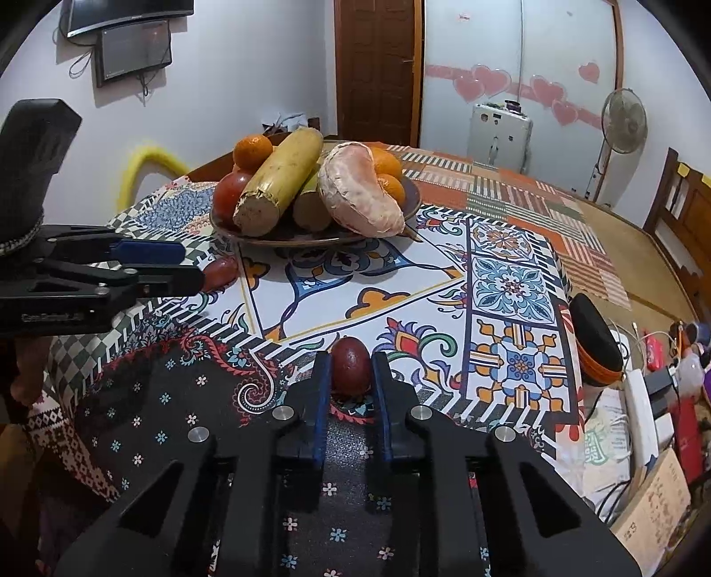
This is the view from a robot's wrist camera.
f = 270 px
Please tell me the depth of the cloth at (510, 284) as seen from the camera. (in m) 0.178
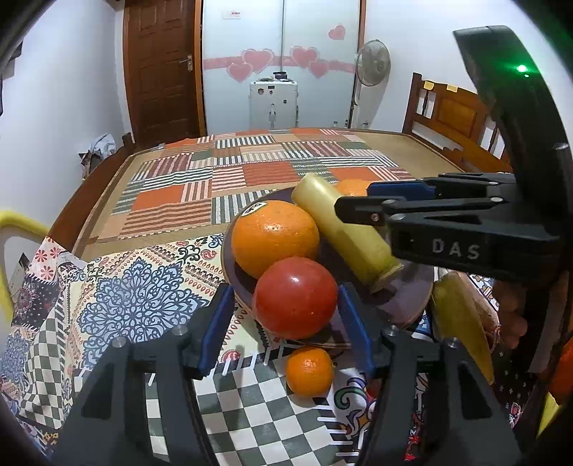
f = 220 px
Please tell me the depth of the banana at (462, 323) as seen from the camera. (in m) 0.113
